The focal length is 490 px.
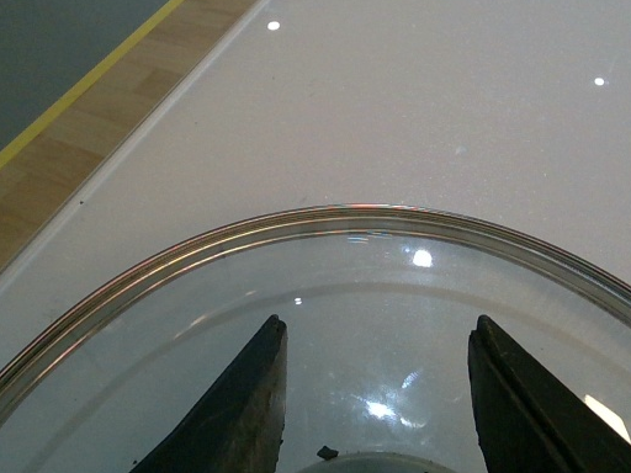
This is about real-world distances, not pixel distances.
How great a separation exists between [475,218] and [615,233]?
50mm

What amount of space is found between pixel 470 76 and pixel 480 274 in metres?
0.108

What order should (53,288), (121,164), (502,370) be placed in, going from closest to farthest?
(502,370) < (53,288) < (121,164)

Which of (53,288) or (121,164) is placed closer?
(53,288)

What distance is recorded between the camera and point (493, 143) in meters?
0.210

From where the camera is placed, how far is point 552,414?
0.070m

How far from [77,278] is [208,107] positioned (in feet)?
0.334

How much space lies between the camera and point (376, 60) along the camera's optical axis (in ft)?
0.821

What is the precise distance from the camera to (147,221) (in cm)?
19.7

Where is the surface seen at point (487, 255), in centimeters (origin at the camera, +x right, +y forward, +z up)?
(6.6, 18.6, -0.7)

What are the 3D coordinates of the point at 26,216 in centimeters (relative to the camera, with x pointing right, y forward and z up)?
(-72.2, 124.4, 5.1)

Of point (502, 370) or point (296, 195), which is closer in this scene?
point (502, 370)

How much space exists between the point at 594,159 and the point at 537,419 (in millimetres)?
165

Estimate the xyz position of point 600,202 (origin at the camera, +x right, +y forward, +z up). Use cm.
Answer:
(11.0, 18.5, 1.3)

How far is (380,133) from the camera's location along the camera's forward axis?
21.9 cm

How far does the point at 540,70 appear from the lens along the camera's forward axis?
0.777 feet

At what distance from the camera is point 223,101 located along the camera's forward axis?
0.785 feet

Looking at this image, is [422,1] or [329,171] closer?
[329,171]

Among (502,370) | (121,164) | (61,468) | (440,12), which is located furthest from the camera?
(440,12)

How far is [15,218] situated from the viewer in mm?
1243

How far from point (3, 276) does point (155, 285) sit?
2.61 inches

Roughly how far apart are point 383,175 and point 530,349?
0.282ft

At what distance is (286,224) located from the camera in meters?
0.179
